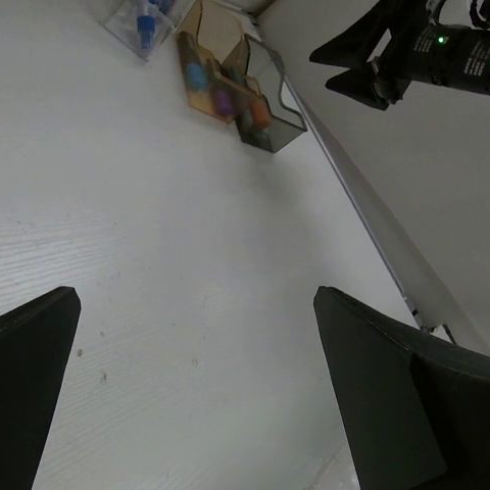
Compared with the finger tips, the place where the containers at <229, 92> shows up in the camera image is higher.
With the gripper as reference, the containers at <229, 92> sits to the right.
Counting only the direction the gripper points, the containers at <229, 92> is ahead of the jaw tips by 0.42m.
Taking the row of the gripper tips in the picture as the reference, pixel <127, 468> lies below it.
